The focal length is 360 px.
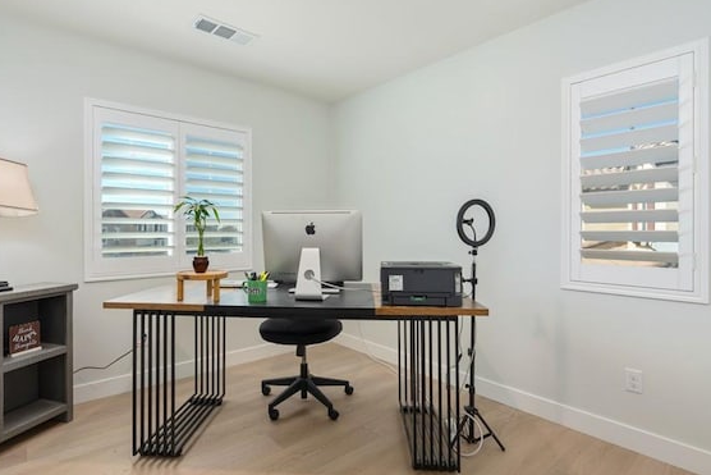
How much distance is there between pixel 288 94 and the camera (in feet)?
12.1

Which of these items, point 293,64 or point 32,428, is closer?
point 32,428

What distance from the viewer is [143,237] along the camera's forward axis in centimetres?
277

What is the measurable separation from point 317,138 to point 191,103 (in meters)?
1.38

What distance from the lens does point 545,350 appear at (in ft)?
8.08

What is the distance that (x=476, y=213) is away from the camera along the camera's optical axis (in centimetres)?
278

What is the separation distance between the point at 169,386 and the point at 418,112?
3.05 m

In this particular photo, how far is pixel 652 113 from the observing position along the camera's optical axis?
2.06m

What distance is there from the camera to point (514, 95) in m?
2.61

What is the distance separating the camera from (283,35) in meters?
2.60

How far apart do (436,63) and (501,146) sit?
96 centimetres

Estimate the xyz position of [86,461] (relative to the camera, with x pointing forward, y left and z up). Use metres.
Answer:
(1.82, 1.40, -1.17)

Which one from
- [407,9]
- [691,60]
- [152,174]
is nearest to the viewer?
[691,60]

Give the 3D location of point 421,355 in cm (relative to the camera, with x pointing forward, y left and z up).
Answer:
(194, -34, -62)

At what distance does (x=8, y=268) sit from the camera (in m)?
2.21

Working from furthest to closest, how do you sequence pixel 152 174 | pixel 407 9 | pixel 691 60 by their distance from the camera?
pixel 152 174 → pixel 407 9 → pixel 691 60

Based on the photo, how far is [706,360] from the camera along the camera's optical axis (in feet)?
6.31

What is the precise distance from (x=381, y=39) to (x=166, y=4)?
1447mm

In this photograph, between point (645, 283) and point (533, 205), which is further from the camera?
point (533, 205)

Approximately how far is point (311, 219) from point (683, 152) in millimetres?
1965

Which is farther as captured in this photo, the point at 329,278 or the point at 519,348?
the point at 519,348

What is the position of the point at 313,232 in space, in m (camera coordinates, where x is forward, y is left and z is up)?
(2.13, 0.25, 0.03)

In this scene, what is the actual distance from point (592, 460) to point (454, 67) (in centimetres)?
274
